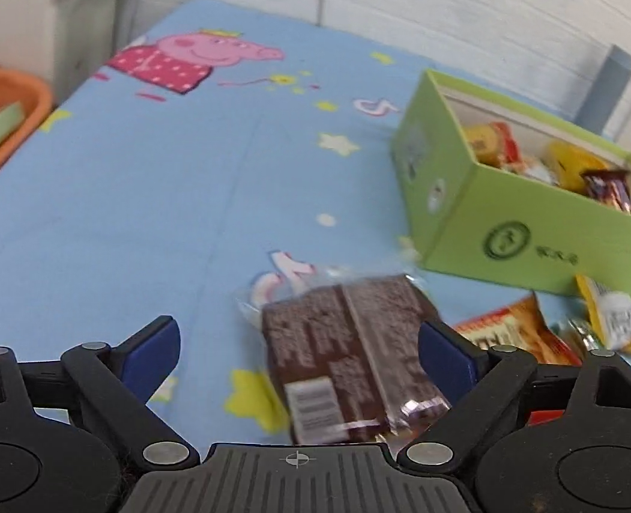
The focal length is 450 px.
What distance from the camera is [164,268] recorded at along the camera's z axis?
0.249 meters

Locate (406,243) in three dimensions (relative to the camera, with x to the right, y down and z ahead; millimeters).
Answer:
(67, -9, 327)

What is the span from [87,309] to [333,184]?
0.701 feet

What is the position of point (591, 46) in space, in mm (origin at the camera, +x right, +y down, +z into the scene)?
(522, -379, 655)

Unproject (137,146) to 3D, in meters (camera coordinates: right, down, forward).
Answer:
(-0.138, -0.084, 0.320)

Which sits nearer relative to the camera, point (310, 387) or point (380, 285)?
point (310, 387)

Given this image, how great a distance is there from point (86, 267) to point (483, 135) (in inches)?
12.75

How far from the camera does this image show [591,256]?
0.303m

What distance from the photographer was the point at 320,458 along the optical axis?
0.211 ft

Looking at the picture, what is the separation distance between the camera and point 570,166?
1.267ft

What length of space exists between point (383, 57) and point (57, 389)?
26.37 inches

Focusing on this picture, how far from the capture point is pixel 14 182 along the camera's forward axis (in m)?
0.256

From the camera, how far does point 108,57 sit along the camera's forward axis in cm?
69.4

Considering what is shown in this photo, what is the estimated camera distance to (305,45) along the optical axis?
1.907ft

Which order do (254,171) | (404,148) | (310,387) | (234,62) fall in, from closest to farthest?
(310,387) < (254,171) < (404,148) < (234,62)

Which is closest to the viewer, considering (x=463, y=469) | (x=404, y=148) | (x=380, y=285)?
(x=463, y=469)

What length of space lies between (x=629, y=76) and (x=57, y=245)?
33.27 inches

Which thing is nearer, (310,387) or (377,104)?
(310,387)

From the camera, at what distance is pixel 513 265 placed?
0.308 m

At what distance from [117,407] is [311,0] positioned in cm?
72.3

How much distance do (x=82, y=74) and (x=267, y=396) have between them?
63.6cm

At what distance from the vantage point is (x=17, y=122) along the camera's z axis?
385mm
